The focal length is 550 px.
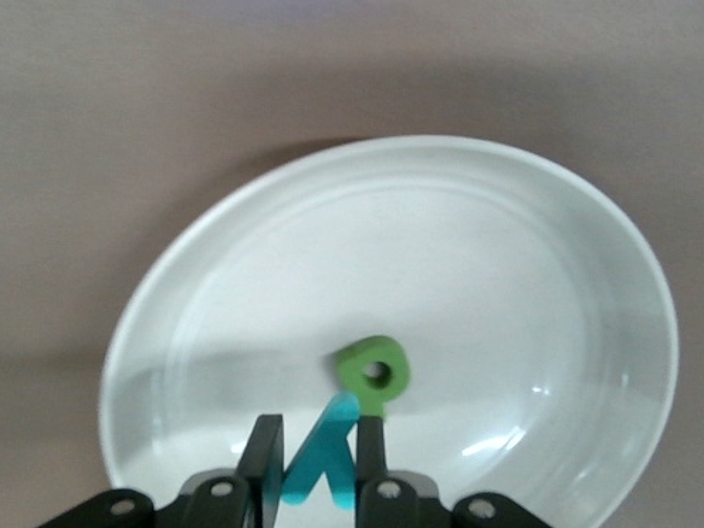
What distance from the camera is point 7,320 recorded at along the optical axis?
0.183 metres

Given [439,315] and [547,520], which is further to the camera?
[547,520]

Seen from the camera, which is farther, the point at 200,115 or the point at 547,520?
the point at 547,520

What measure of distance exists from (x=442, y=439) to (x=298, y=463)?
80mm

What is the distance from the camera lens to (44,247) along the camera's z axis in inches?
6.90

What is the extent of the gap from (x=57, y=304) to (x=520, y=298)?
0.160 metres

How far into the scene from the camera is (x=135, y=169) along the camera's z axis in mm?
170

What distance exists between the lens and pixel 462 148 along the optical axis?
0.518ft

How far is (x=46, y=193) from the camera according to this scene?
0.169 m

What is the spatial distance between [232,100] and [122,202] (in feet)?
0.156

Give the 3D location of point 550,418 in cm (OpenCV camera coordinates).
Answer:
(8.0, 6.2, 22.0)

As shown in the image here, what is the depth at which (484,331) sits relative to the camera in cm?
20.3

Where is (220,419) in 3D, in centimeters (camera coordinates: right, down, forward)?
(-4.7, 5.6, 19.9)

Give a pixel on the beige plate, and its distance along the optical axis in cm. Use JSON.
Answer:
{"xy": [568, 277], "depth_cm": 19.4}

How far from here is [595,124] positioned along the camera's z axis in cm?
18.4

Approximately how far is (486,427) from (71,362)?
15.7 cm

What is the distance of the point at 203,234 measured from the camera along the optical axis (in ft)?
0.516

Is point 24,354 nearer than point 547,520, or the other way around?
point 24,354
